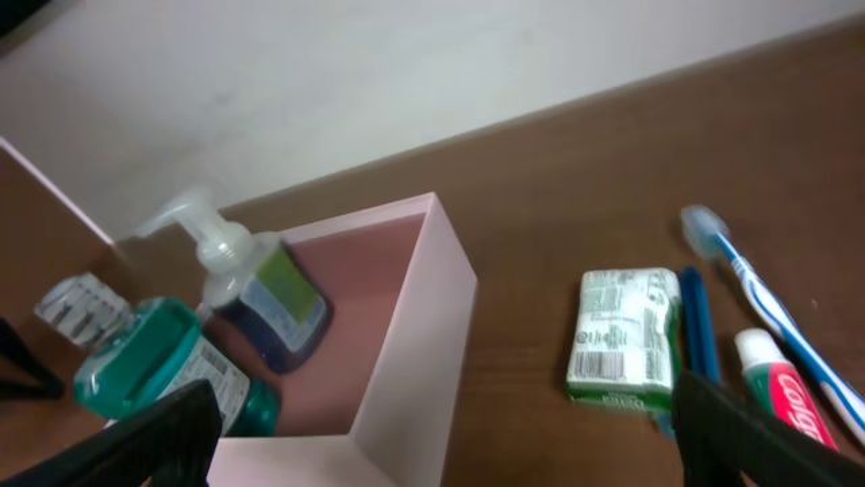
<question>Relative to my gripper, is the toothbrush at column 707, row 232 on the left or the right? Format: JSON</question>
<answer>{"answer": "right"}</answer>
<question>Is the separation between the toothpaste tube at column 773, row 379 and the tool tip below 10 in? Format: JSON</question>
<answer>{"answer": true}</answer>
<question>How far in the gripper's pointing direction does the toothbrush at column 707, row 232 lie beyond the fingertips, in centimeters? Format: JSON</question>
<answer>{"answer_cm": 19.2}</answer>
